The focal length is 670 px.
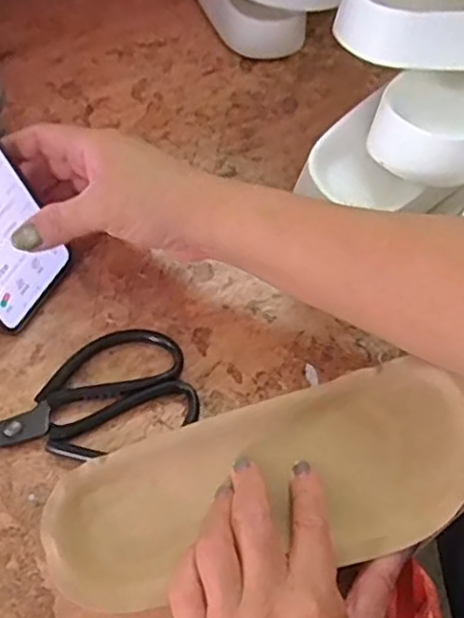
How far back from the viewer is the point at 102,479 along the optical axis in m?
0.342

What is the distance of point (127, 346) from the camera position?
0.430 m

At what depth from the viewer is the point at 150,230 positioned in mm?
393

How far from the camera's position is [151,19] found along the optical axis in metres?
0.633

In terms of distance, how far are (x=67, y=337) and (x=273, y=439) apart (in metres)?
0.156

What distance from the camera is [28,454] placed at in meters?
0.385

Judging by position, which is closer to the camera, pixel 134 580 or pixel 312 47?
pixel 134 580

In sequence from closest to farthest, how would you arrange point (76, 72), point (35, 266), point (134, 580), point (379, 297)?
point (134, 580) < point (379, 297) < point (35, 266) < point (76, 72)

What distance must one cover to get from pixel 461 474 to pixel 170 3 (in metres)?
0.499

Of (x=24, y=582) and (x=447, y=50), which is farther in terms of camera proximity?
(x=447, y=50)

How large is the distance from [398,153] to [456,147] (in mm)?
34

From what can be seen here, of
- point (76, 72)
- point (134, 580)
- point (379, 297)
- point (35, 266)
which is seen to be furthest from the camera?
point (76, 72)

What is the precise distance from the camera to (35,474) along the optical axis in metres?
0.378

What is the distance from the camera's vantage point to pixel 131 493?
0.342 m

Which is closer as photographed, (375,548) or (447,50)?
(375,548)

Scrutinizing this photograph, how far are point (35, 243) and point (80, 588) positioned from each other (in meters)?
0.201

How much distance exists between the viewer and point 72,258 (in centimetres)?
47.3

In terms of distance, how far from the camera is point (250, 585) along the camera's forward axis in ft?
0.952

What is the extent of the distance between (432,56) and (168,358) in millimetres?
253

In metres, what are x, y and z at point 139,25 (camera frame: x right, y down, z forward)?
(-0.080, -0.241, 0.628)

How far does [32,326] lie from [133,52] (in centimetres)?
28.5

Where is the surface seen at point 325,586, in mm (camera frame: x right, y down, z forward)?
(43, 129, 294)

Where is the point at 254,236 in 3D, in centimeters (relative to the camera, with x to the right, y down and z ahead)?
(1.3, -3.8, 38.2)
